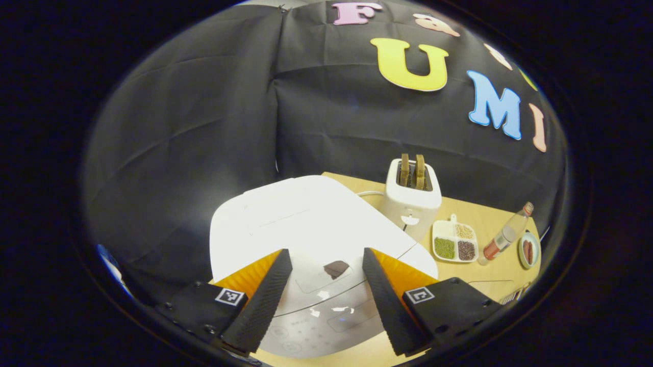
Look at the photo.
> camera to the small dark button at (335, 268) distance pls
0.152 m
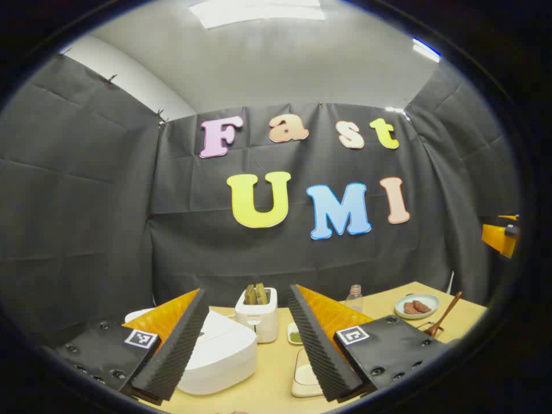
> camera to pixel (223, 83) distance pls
2.081 m
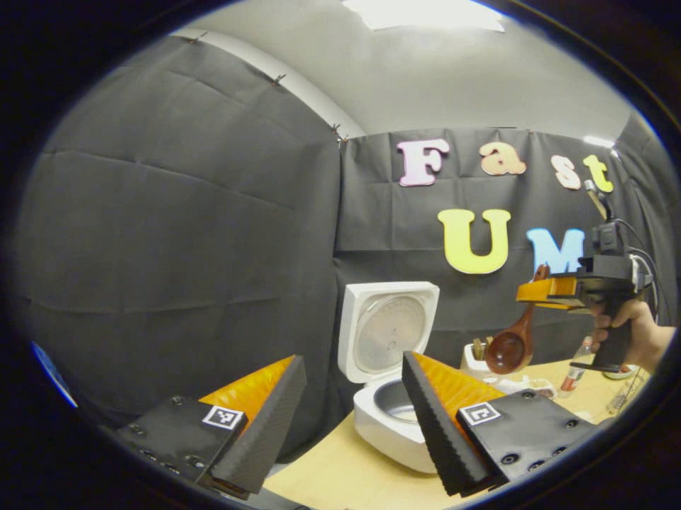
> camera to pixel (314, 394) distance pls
0.929 m
